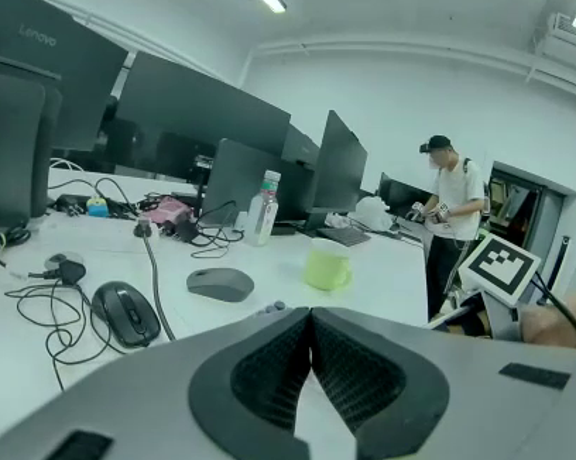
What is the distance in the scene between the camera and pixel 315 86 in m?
2.546

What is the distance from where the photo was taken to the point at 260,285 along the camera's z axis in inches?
15.81

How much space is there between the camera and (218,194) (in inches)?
21.91

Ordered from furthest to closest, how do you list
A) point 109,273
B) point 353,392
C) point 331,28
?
point 331,28 > point 109,273 > point 353,392

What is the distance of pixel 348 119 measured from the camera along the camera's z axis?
94.21 inches

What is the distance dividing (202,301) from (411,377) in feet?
1.015

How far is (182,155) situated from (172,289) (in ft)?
1.607

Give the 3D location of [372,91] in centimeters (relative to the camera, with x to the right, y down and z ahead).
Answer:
(103.0, -171.0, 219.0)

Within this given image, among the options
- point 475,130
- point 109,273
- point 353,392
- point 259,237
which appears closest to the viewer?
point 353,392

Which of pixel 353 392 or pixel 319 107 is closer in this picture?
pixel 353 392

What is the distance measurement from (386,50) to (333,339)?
2941 millimetres

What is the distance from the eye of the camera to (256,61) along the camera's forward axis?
9.846 ft

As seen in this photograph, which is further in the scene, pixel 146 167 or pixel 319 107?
pixel 319 107

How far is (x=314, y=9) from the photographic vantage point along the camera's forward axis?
6.539ft

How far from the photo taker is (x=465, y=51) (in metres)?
1.331

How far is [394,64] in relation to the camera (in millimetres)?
1990

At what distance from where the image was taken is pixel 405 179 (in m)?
2.157

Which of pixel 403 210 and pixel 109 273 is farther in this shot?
pixel 403 210

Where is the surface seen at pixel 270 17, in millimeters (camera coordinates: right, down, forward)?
(-324, -3127, 2285)

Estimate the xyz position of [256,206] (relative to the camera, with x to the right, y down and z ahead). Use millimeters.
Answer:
(-83, -60, 554)

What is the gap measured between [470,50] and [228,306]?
2.909 meters

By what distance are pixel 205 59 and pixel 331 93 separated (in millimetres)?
1896

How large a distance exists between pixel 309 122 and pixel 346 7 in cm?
165.9
